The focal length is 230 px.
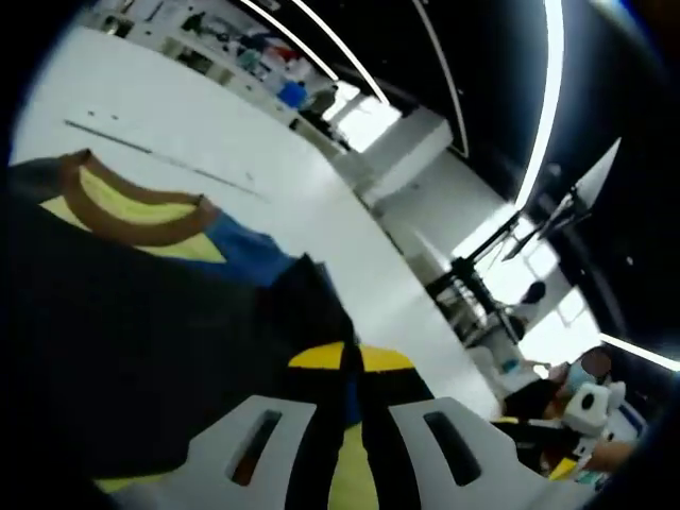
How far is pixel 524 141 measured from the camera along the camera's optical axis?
228.9 centimetres

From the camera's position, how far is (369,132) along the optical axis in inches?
181.49

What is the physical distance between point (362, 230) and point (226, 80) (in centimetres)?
195.9

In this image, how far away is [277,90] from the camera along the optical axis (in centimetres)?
188.4

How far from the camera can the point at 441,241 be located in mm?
4159

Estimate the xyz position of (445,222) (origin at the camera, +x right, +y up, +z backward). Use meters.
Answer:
(1.925, 0.535, -4.192)

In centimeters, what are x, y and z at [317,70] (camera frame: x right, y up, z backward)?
(-87.9, 493.5, -475.4)

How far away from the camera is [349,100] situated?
5011 millimetres

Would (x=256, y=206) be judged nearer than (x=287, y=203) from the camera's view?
Yes

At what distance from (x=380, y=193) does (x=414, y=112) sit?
1.872 meters

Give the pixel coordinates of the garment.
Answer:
(159,319)

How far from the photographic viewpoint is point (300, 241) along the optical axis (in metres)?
0.249

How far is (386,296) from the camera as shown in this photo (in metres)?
0.329

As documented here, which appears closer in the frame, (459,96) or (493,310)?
(493,310)

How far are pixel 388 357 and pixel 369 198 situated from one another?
13.109 ft

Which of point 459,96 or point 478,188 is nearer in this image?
point 459,96

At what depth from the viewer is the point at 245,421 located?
1.87 inches

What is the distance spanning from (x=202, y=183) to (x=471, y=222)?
461.0cm
